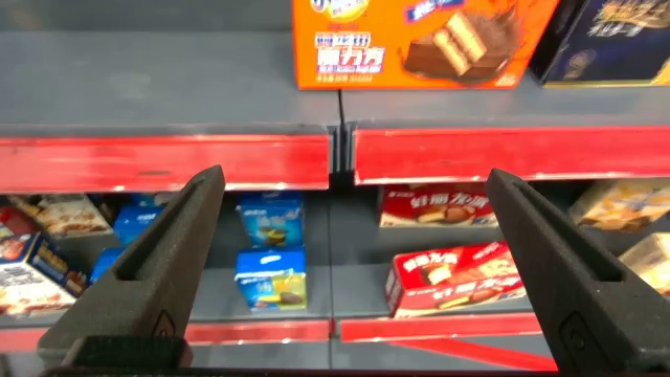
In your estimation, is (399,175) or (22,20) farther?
(22,20)

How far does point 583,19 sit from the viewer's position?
235mm

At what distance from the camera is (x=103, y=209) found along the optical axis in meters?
0.59

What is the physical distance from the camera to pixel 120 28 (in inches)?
12.92

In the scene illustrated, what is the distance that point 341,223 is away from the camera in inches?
25.03

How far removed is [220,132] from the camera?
244 mm

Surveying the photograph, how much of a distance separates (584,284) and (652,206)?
2.256 feet

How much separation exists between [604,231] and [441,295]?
37.5cm

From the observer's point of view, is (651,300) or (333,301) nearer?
(651,300)

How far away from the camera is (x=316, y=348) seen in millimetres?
550

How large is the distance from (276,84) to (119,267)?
220 mm

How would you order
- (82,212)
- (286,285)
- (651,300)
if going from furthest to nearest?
1. (82,212)
2. (286,285)
3. (651,300)

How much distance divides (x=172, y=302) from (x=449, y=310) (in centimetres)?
53.1

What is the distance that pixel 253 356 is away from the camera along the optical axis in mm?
535

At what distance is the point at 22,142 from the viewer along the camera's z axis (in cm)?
24.2

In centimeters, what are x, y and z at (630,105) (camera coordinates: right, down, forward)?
(22.5, -6.3, 25.7)

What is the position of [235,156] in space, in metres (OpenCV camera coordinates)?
(-0.071, -0.023, 0.248)

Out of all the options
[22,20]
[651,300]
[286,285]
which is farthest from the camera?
[286,285]

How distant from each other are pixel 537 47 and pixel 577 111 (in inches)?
2.53

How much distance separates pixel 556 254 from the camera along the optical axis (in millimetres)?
85

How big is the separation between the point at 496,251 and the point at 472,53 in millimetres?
349

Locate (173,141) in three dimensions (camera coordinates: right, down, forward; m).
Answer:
(-0.114, -0.033, 0.243)

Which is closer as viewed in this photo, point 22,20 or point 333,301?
point 22,20
